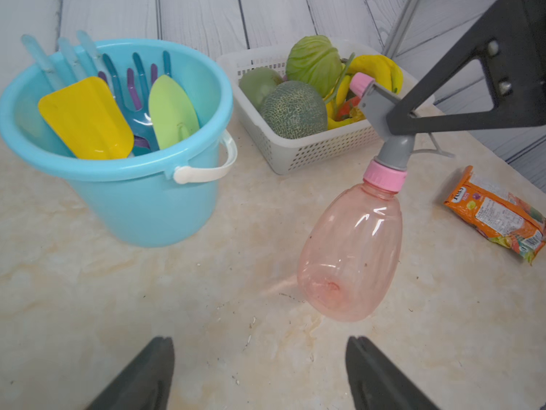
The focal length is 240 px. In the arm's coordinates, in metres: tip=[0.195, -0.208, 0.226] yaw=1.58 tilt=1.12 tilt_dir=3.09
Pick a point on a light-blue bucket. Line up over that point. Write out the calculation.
Light-blue bucket: at (151, 195)
Spot straight below the gripper: (227, 376)
Offset right in the picture ≈ -0.086 m
Offset up in the picture ≈ 0.130 m
Picture right, in the arm's axes = (cos(yaw), sin(yaw)) = (cos(1.58), sin(1.58)) = (-0.009, 1.000)
Picture up, in the arm's axes = (-sin(yaw), cos(yaw)) = (-1.000, -0.009)
Move = offset right · picture right + offset up · picture up = -0.086 · (-0.009, 1.000) + 0.130 · (-1.000, -0.009) = (-0.129, -0.087) m
New position = tip + move = (0.195, -0.208) + (-0.129, -0.087) = (0.066, -0.295) m
Length of the move = √((-0.129)² + (-0.087)²) = 0.156 m
Already lined up (within 0.02 m)? 0.156 ≥ 0.02, so no
